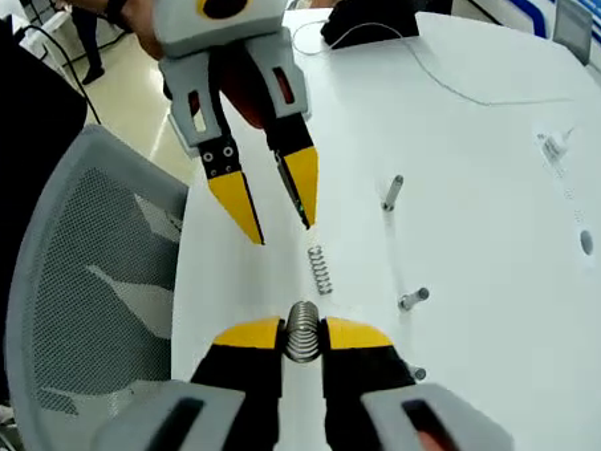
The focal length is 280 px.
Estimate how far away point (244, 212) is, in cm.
15.7
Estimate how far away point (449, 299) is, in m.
0.257
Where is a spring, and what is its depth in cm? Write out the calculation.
Position in the image: (320, 273)
Edge pixels: (313, 247), (326, 293)
Span in pixels = sqrt((326 - 313)^2 + (293 - 247)^2) = 48 px
Real span ≈ 5.1 cm
Distance = focal length * real span / span in pixels = 280 * 5.1 / 48 = 29.8 cm
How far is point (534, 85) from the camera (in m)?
0.447
